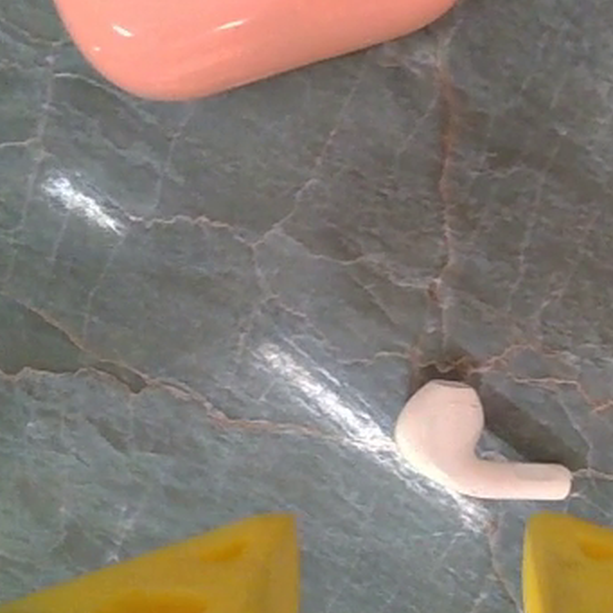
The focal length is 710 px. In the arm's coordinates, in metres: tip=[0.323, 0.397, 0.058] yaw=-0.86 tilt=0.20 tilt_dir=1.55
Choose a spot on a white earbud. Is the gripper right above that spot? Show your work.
White earbud: at (443, 417)
Going straight down, the gripper lands at: (433, 440)
Gap right in the image ≈ 0.001 m
Gap up in the image ≈ 0.004 m
Image right, in the arm's axes = (cos(yaw), sin(yaw)) = (cos(-0.86), sin(-0.86)) = (0.652, -0.758)
Image up, in the arm's axes = (-sin(yaw), cos(yaw)) = (0.758, 0.652)
Move = gap right × image right + gap up × image up = 0.001 × (0.652, -0.758) + 0.004 × (0.758, 0.652) = (0.004, 0.002) m
New position = tip + move = (0.323, 0.397) + (0.004, 0.002) = (0.327, 0.399) m
Length of the move = √(0.004² + 0.002²) = 0.004 m
Lined up (within 0.02 m)? 0.004 < 0.02, so yes
